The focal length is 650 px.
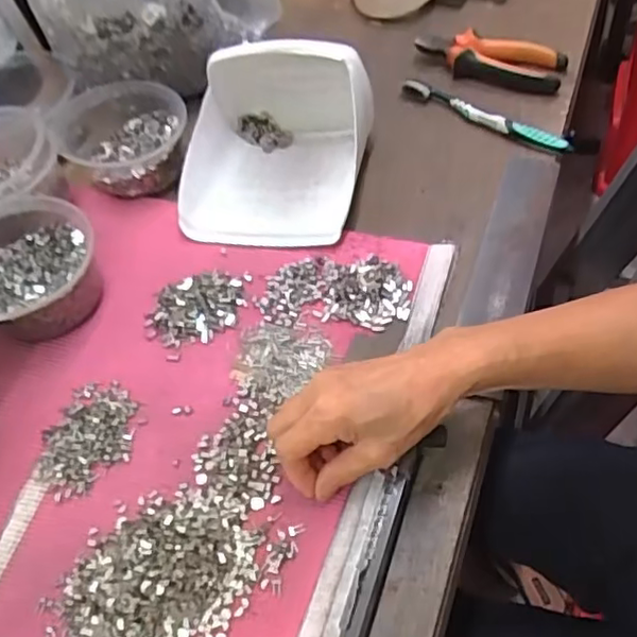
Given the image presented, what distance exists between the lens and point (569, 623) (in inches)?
21.65

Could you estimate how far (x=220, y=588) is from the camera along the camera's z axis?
1.344 ft

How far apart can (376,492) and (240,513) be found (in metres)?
0.094

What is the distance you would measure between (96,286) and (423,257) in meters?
0.260

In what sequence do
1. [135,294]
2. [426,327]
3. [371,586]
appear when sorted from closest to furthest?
1. [371,586]
2. [426,327]
3. [135,294]

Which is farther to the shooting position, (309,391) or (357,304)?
(357,304)

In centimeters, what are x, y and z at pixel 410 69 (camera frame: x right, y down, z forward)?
(10.2, -25.9, 70.1)

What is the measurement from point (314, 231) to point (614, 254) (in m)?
0.693

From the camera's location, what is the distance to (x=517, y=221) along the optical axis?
53.5 centimetres

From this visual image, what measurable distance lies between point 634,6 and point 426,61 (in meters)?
1.272

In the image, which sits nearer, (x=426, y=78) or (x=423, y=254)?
(x=423, y=254)

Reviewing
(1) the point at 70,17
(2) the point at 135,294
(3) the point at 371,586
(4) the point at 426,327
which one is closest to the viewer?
(3) the point at 371,586

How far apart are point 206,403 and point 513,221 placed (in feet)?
0.945

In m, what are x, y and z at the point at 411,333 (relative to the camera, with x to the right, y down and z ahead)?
(0.073, 0.013, 0.492)

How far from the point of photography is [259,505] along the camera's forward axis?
0.439 meters

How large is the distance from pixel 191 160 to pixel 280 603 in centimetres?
38.9

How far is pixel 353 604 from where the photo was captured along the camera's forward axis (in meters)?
0.373

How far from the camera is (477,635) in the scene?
55.3 cm

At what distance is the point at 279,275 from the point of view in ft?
1.791

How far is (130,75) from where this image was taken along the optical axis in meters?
0.660

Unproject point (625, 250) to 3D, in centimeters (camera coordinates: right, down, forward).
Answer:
(51.5, -11.5, 102.7)

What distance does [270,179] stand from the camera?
626 mm
